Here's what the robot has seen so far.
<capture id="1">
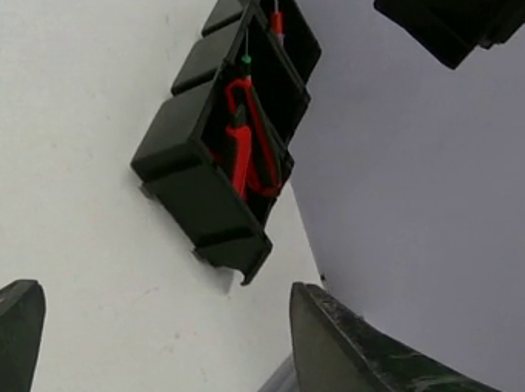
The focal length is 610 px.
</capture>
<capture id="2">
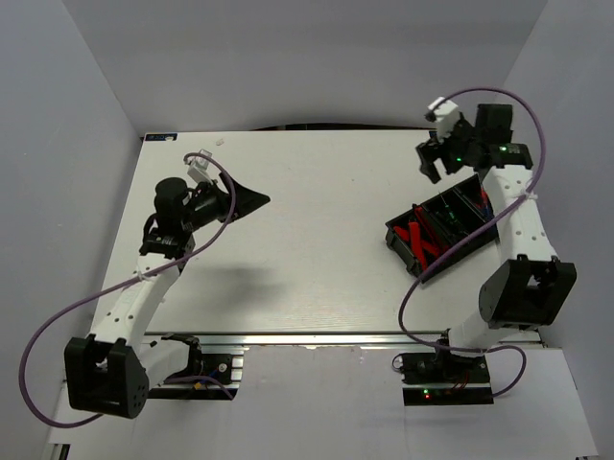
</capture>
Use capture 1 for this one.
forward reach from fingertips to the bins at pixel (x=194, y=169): 11.1 in
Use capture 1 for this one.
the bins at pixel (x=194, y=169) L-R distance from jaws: 0.4 in to the right
